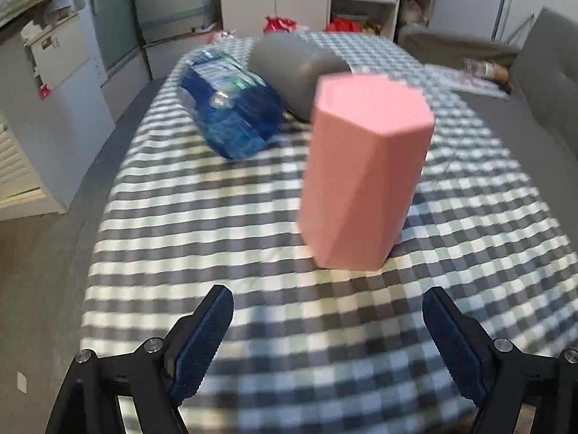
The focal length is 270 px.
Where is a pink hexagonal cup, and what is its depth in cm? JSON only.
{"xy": [373, 124], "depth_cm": 9.3}
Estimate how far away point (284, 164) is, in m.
0.215
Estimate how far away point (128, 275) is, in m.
0.147
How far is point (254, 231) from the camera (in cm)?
17.5
